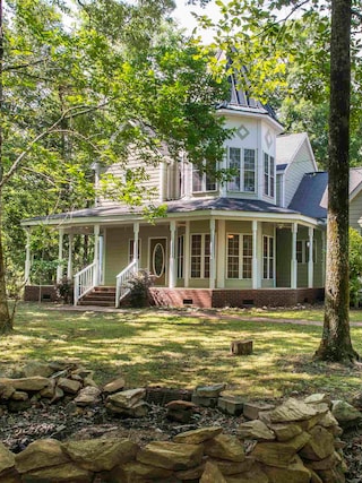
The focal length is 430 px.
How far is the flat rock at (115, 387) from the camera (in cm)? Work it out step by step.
Endpoints: (102, 392), (125, 381)
Real size ~ 24.1 cm
Size in pixels = sqrt((125 - 102)**2 + (392 - 381)**2) = 25 px
Distance from the camera = focal length * real size / size in pixels = 430 * 24.1 / 25 = 414.5 cm
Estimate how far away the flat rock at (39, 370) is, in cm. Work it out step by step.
Endpoints: (23, 369), (56, 370)
Real size ~ 33.6 cm
Size in pixels = sqrt((56 - 23)**2 + (370 - 369)**2) = 33 px
Distance from the camera = focal length * real size / size in pixels = 430 * 33.6 / 33 = 437.8 cm
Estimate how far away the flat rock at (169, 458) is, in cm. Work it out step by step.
Endpoints: (138, 452), (202, 459)
Real size ~ 36.9 cm
Size in pixels = sqrt((202 - 138)**2 + (459 - 452)**2) = 64 px
Distance from the camera = focal length * real size / size in pixels = 430 * 36.9 / 64 = 247.9 cm
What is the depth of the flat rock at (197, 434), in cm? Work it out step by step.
Endpoints: (173, 441), (222, 430)
Real size ~ 30.1 cm
Size in pixels = sqrt((222 - 173)**2 + (441 - 430)**2) = 50 px
Distance from the camera = focal length * real size / size in pixels = 430 * 30.1 / 50 = 258.9 cm
